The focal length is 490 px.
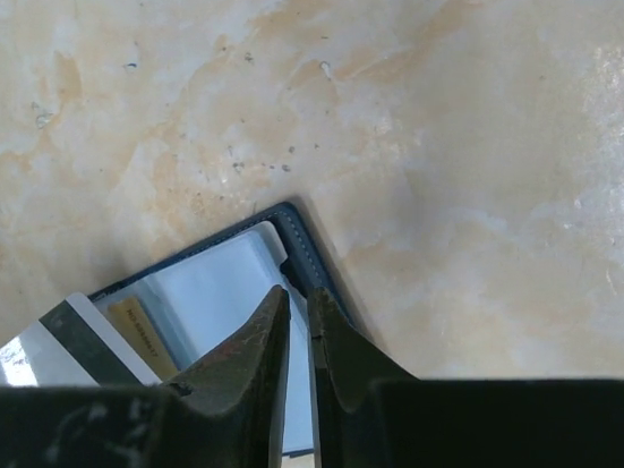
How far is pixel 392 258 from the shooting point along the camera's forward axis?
0.184 metres

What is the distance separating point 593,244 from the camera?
0.158 meters

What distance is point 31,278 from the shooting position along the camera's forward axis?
0.842 feet

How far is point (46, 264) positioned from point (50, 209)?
0.031 meters

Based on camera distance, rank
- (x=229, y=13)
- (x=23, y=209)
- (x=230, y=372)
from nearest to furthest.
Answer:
(x=230, y=372) < (x=229, y=13) < (x=23, y=209)

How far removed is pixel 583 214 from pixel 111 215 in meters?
0.192

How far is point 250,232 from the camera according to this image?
19.0 cm

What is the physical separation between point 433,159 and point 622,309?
0.080m

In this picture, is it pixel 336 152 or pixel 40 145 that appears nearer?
pixel 336 152

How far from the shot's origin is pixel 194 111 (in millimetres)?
194

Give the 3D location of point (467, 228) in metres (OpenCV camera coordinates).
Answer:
(0.054, -0.002, 0.171)

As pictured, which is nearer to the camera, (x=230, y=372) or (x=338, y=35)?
(x=230, y=372)

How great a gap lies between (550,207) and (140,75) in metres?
0.163

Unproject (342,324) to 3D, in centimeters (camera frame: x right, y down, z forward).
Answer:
(0.7, 2.0, 10.9)

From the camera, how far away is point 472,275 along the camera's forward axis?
175 mm

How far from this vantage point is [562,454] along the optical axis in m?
0.031

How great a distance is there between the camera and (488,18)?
150mm

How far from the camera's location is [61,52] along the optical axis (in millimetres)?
209

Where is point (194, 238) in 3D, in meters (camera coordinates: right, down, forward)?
(-0.051, 0.002, 0.213)

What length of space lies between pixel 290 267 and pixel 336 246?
0.065 ft

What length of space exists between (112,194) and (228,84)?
0.078 m

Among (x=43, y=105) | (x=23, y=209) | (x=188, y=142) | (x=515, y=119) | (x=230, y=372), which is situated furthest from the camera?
(x=23, y=209)

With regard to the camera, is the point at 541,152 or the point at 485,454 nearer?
the point at 485,454
